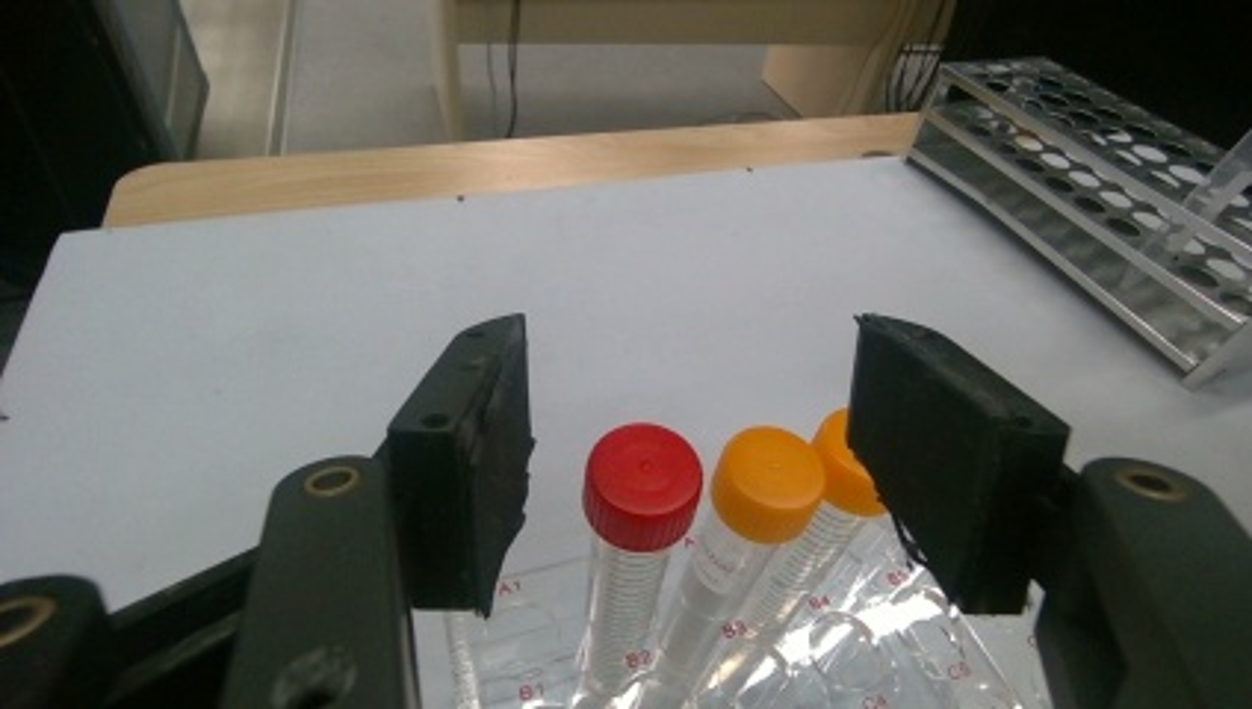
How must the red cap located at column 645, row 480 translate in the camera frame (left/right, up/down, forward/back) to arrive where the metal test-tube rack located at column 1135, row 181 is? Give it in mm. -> Right 272 mm, up 115 mm and forward 233 mm.
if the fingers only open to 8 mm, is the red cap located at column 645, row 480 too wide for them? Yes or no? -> Yes.
